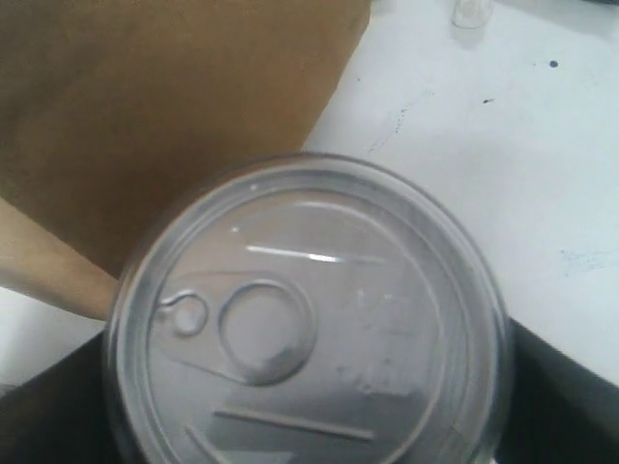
Move the jaws to point at the pull-tab lid seen at <310, 318>: how far each way? In cm, please. Return JSON. Positive means right and down.
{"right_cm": -0.1, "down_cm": -2.2}

